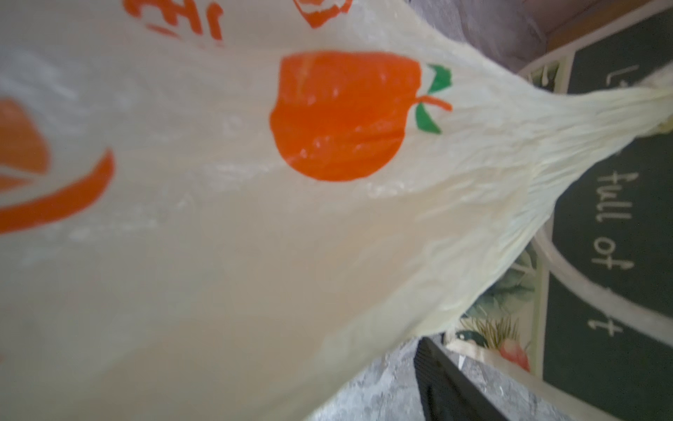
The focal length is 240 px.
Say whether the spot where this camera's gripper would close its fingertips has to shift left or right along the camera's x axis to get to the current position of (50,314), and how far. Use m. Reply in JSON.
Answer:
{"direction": "left", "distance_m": 0.143}

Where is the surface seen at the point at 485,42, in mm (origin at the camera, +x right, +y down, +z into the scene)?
(200, -210, 302)

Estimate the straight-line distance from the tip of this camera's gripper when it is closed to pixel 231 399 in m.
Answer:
0.036

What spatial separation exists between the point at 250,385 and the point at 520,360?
217 mm

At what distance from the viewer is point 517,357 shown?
201mm

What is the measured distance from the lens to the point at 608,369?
0.152 metres

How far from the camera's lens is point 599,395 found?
153 millimetres

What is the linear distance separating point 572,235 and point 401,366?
0.167 metres

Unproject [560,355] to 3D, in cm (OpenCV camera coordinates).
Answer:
(17.2, 9.6, 17.4)

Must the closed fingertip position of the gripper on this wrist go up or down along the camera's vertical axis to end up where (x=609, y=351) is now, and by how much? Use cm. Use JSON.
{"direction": "down", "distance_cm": 3.0}

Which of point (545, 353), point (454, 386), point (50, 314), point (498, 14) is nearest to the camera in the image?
point (454, 386)

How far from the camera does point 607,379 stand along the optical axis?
152mm

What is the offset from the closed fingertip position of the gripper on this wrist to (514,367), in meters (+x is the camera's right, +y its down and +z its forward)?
(0.159, 0.069, 0.107)

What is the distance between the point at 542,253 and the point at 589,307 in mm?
42

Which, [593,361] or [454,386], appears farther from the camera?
[593,361]

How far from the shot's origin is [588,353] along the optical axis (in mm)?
162

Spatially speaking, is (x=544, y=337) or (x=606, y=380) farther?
(x=544, y=337)

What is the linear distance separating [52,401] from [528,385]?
30.9cm

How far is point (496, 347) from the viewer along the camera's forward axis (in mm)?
220

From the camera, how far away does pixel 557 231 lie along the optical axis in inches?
7.37

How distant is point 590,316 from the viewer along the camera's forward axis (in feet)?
0.538

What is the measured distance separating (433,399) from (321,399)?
11.7 cm

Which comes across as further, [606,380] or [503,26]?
[503,26]

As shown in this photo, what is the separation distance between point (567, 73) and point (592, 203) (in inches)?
4.79

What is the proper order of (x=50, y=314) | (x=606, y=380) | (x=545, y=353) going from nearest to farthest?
(x=50, y=314)
(x=606, y=380)
(x=545, y=353)

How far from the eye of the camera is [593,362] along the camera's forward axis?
158 mm

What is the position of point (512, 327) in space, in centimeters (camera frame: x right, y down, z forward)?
(16.3, 9.1, 20.9)
